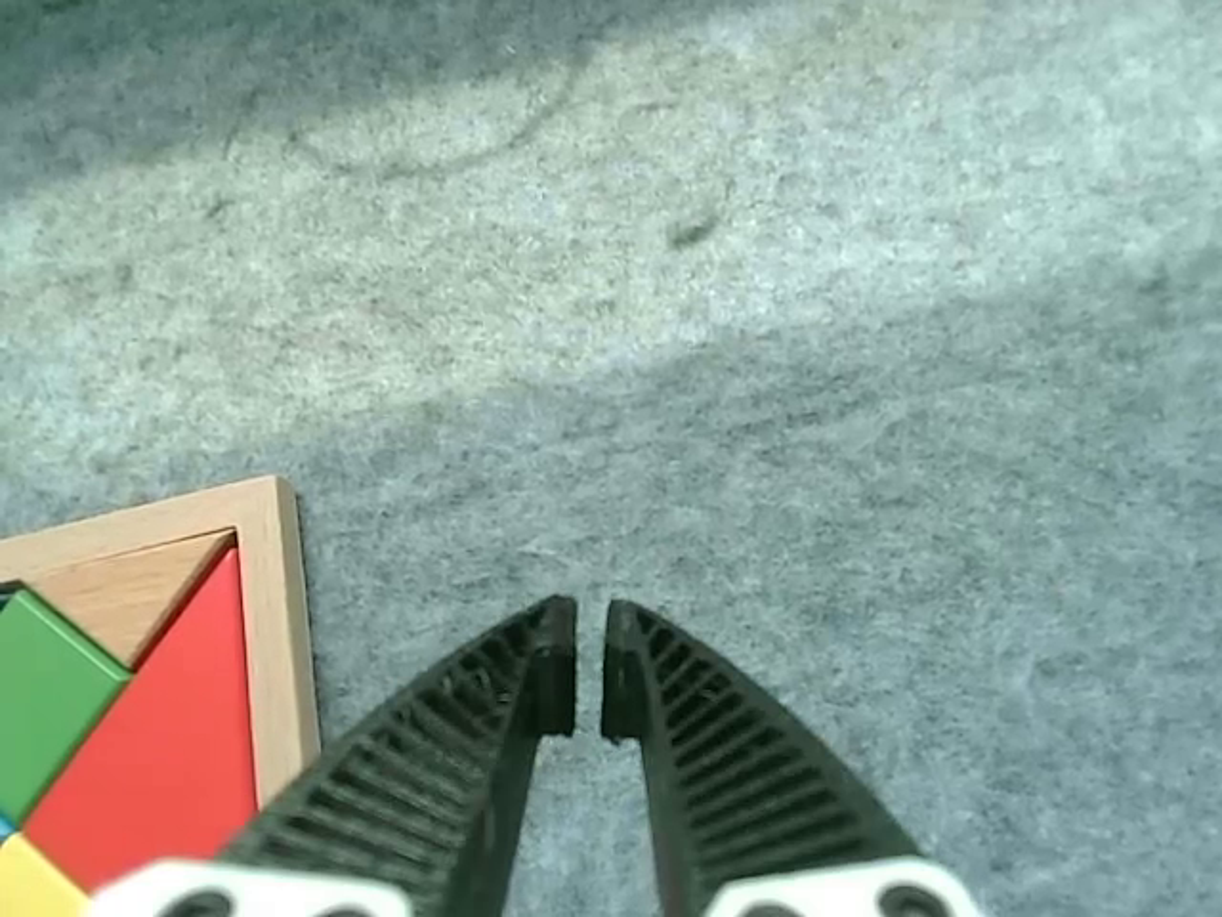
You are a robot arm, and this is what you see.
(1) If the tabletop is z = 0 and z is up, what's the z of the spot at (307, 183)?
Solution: 0.0 inches
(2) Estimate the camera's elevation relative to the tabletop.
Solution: 7.0 inches
